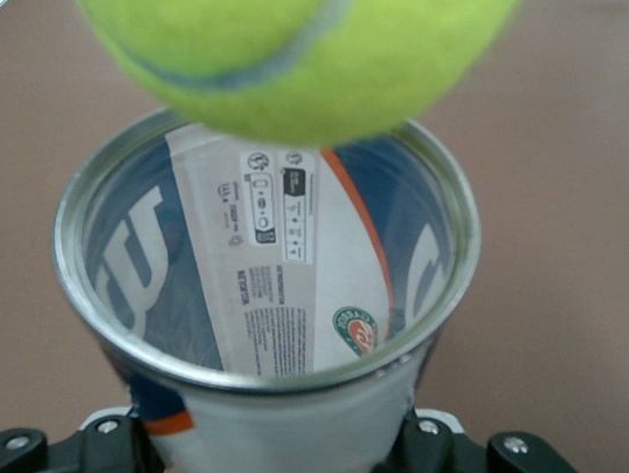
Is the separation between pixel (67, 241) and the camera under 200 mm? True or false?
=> True.
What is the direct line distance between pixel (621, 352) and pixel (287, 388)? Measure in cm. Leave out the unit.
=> 29.2
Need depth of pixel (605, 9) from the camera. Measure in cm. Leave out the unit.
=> 58.8
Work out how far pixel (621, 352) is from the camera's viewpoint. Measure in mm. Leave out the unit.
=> 287
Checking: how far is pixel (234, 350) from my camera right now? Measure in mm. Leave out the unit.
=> 178
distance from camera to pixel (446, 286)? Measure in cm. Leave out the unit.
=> 9.5
